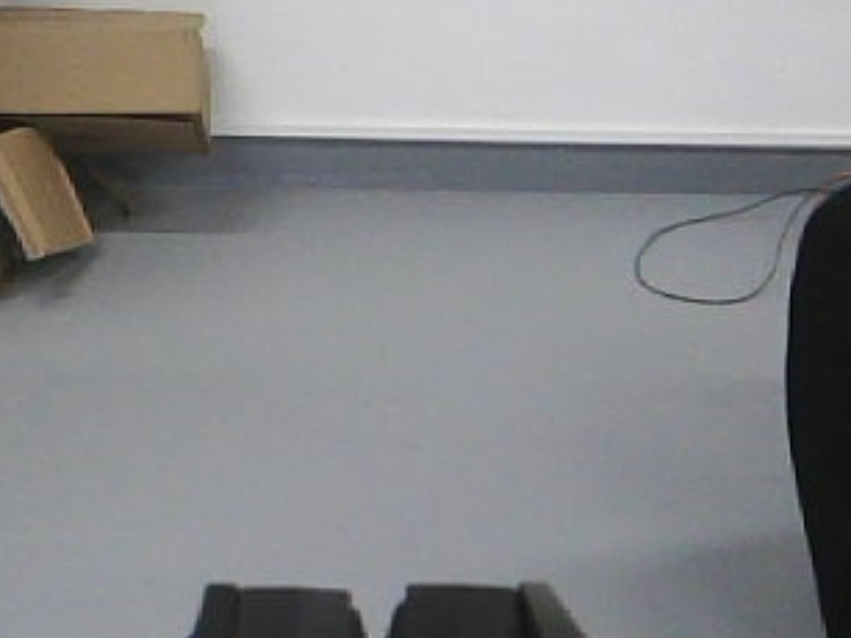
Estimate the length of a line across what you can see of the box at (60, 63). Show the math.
Actual size ≈ 24.1 cm
Edge pixels: (60, 9), (60, 148)
Apparent size = 148 - 9 = 139 px
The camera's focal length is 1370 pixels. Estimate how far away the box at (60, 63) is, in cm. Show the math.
Distance = focal length · actual size / apparent size = 1370 · 24.1 / 139 = 237.5 cm
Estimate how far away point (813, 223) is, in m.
1.33
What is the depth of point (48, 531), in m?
1.67
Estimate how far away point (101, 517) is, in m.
1.70
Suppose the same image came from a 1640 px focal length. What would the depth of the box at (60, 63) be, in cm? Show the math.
Distance = focal length · actual size / apparent size = 1640 · 24.1 / 139 = 284.3 cm
